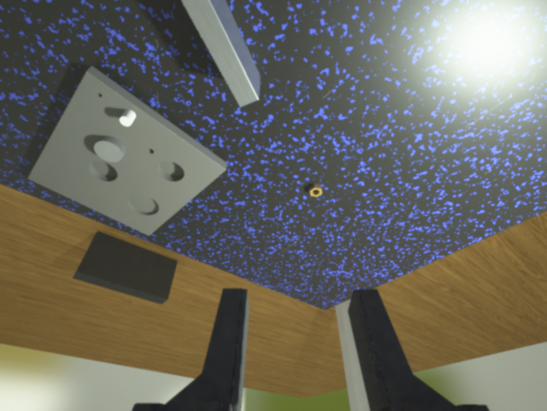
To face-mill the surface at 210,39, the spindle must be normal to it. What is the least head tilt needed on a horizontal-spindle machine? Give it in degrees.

90

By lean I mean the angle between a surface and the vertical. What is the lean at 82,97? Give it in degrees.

90

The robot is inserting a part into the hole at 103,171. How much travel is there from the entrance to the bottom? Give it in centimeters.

1.1

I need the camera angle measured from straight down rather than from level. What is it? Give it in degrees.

47

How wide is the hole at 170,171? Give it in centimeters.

3.4

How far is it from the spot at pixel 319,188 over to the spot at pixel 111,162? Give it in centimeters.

26.8

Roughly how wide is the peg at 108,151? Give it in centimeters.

3.0

